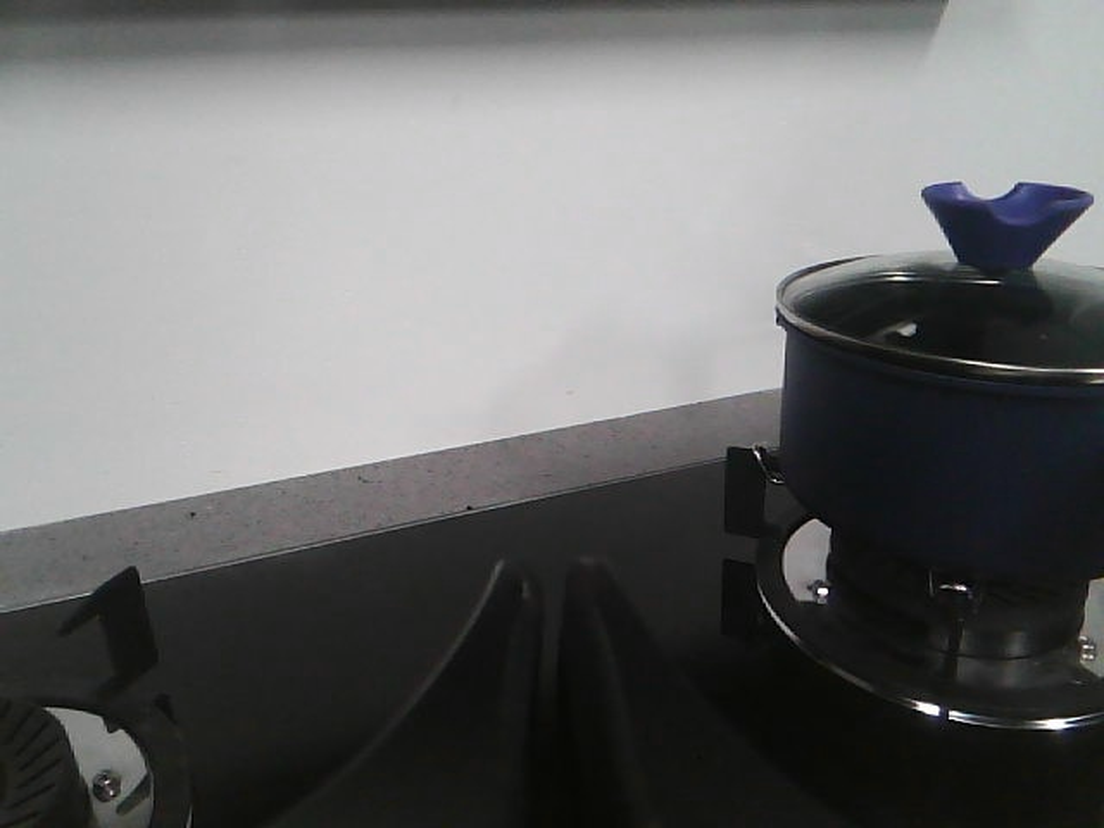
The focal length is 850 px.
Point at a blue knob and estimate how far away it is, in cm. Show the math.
Pixel: (994, 233)
Endpoints: (1005, 270), (1007, 192)
Size in the image = sqrt((1007 - 1005)^2 + (270 - 192)^2) = 78 px
Actual size ≈ 3.3 cm
Distance = focal length * actual size / size in the image = 850 * 3.3 / 78 = 36.0 cm
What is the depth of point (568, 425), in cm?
61.0
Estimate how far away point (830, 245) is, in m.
0.634
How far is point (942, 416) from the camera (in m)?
0.298
